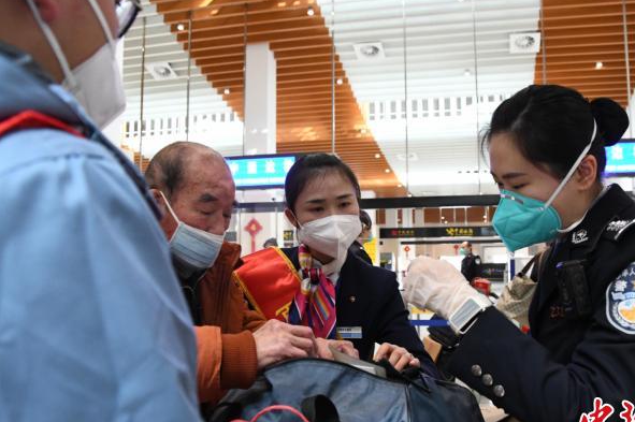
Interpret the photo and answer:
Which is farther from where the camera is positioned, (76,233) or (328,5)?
(328,5)

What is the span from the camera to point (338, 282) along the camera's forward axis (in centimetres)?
192

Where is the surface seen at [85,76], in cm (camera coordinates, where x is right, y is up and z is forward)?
(-27, 16, 63)

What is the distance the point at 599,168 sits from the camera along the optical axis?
136 cm

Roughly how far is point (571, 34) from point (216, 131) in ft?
24.3

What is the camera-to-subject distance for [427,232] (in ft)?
34.2

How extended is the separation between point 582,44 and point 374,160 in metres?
6.94

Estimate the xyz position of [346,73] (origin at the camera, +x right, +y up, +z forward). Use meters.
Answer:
(0.54, 2.55, 9.70)

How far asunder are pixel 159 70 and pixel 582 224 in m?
9.70

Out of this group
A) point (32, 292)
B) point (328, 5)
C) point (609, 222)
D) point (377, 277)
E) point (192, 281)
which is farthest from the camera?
point (328, 5)

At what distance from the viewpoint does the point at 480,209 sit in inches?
662

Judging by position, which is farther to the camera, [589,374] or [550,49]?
[550,49]

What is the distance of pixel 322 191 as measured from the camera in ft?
6.41

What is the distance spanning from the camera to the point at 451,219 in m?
18.1

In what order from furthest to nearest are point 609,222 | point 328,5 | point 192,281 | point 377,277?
point 328,5, point 377,277, point 192,281, point 609,222

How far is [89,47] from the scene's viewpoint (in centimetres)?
61

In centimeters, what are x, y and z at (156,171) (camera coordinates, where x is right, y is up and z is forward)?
(-52, 13, 171)

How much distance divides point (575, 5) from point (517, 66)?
6.54ft

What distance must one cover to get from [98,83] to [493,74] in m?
9.93

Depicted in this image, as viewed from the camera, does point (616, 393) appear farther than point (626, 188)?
No

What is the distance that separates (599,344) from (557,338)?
0.63 ft

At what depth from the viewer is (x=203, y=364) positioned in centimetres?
100

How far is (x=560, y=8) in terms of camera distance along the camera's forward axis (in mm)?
7423
